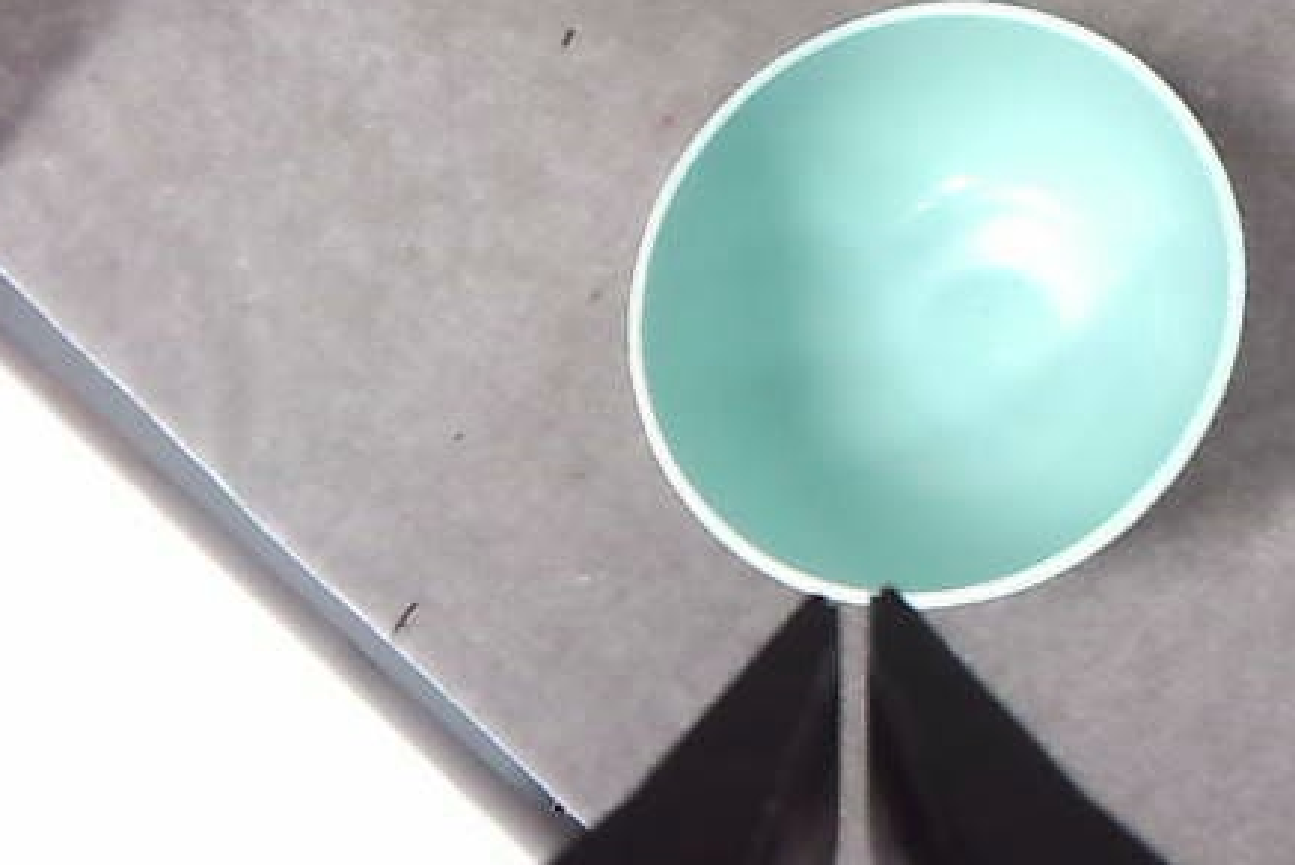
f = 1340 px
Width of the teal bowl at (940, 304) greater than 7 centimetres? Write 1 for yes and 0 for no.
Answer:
1
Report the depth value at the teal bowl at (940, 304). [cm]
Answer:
about 30.3 centimetres
